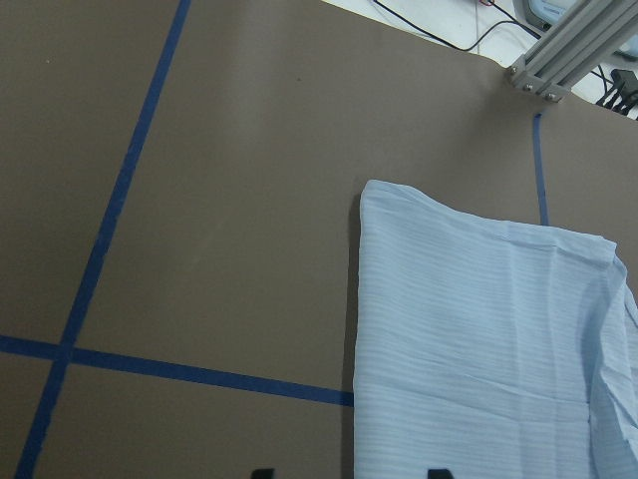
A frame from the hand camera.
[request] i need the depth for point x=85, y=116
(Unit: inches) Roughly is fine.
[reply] 14 in
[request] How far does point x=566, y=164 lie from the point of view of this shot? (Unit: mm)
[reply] 524 mm
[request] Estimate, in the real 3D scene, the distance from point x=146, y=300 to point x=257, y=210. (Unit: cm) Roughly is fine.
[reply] 11 cm
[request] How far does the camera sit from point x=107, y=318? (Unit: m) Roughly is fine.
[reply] 0.31 m
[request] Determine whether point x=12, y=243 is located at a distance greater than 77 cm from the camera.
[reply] nope
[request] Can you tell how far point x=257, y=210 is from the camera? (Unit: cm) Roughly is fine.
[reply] 38 cm
